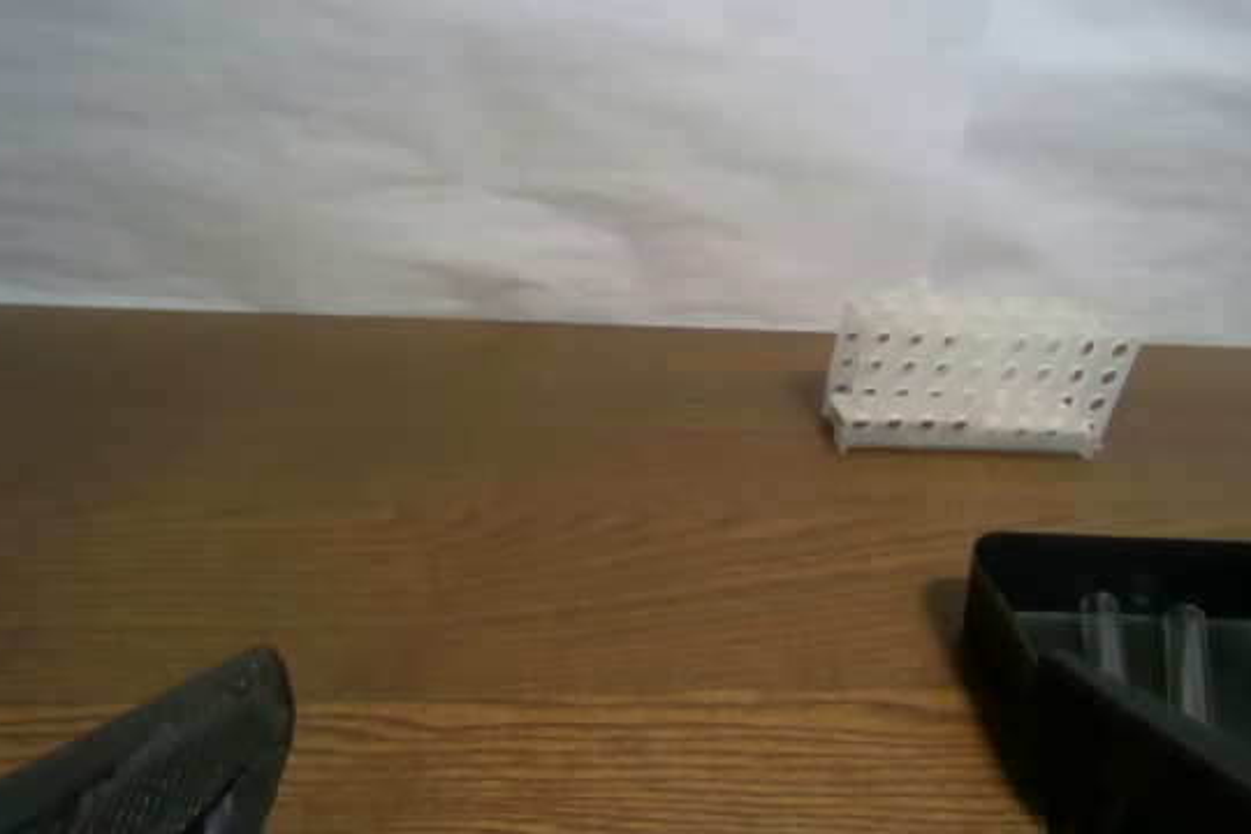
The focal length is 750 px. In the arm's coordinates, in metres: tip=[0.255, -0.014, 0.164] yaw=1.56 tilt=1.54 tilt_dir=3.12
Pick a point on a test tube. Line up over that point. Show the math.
Test tube: pixel (1184, 622)
Spot straight below the gripper: below the image
Offset right in the image ≈ 0.263 m
Offset up in the image ≈ 0.222 m
Image right, in the arm's axes = (cos(yaw), sin(yaw)) = (cos(1.56), sin(1.56)) = (0.011, 1.000)
Image up, in the arm's axes = (-sin(yaw), cos(yaw)) = (-1.000, 0.011)
Move = offset right · image right + offset up · image up = 0.263 · (0.011, 1.000) + 0.222 · (-1.000, 0.011) = (-0.219, 0.265) m
Goal = tip + move = (0.255, -0.014) + (-0.219, 0.265) = (0.036, 0.251) m
Length of the move = √((-0.219)² + 0.265²) = 0.344 m
Already lined up (within 0.02 m)? 0.344 ≥ 0.02, so no
